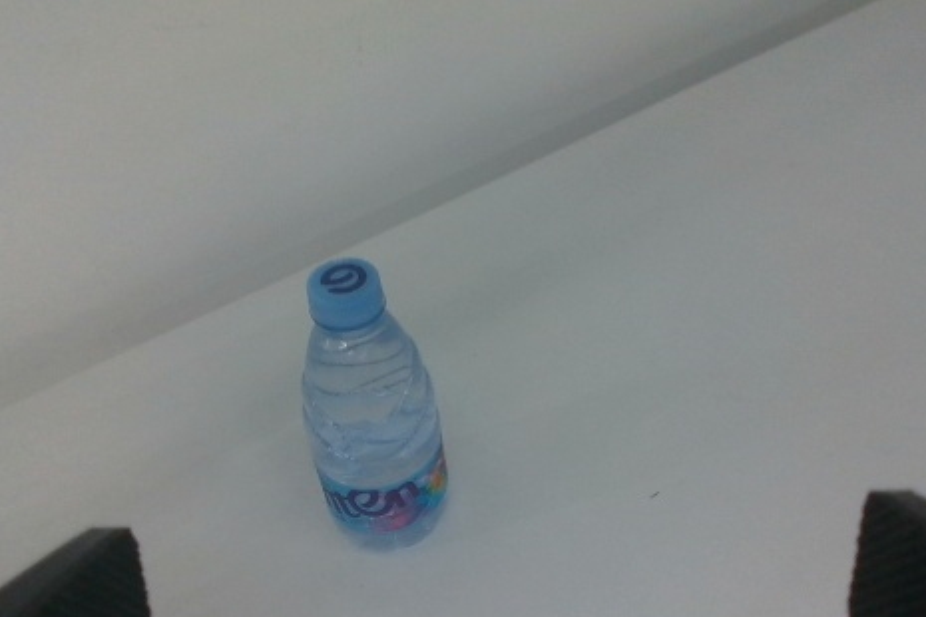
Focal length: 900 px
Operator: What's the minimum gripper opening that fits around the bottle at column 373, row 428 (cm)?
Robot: 6.0 cm
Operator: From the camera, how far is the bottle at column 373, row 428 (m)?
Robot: 0.407 m
